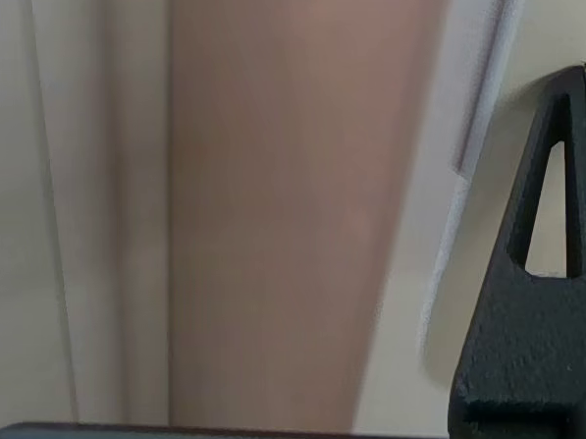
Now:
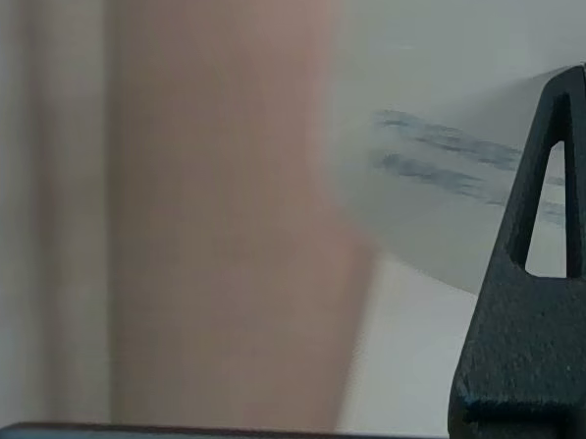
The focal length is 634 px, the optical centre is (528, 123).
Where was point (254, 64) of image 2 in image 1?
[295, 60]
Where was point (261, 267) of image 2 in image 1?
[302, 233]
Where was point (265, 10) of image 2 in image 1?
[303, 14]
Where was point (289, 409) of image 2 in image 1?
[327, 354]
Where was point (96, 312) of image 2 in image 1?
[158, 275]
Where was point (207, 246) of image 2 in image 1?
[255, 216]
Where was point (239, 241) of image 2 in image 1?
[283, 211]
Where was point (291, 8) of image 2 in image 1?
[325, 13]
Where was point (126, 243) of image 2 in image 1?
[182, 214]
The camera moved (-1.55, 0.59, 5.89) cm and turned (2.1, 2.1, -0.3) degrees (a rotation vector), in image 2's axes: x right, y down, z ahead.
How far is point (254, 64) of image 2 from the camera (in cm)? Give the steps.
Same point in image 1: (295, 60)
Lens distortion: small
Corrected for the turn = (295, 60) rotated by (-2.1, -2.1, 0.3) degrees = (269, 81)
Disparity in y = 81 - 64 = 17 px
Pixels from centre = 81 - 123 = -42 px
Depth = (focal length * move down - pixels from centre * move ahead) / disparity = (634 * 0.59 - (-42) * 5.89) / 17 = (374.06 - (-247.38)) / 17 = 621.44 / 17 = 36.6 cm
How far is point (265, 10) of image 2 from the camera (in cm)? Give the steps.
Same point in image 1: (303, 14)
Lens distortion: small
Corrected for the turn = (303, 14) rotated by (-2.1, -2.1, 0.3) degrees = (278, 35)
Disparity in y = 35 - 10 = 25 px
Pixels from centre = 35 - 123 = -88 px
Depth = (focal length * move down - pixels from centre * move ahead) / disparity = (634 * 0.59 - (-88) * 5.89) / 25 = (374.06 - (-518.32)) / 25 = 892.38 / 25 = 35.7 cm
